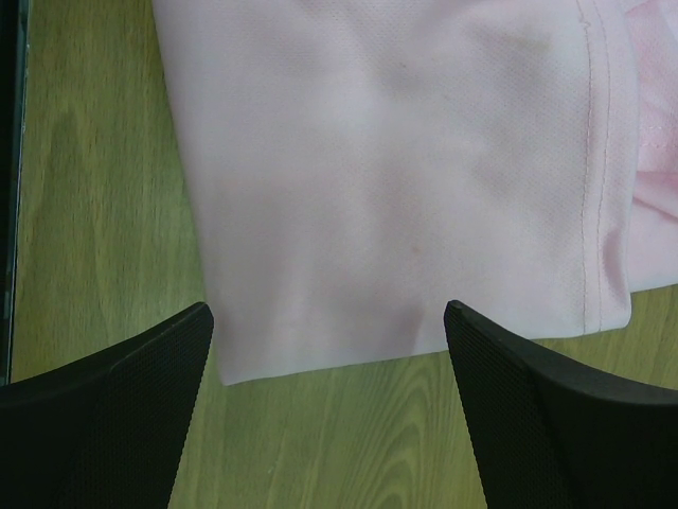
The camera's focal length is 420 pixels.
sideways move needed to align with the pink cloth at pixel (396, 158)? Right 3.0 cm
What's the camera depth reading for the pink cloth at pixel (396, 158)? Approximately 18.0 cm
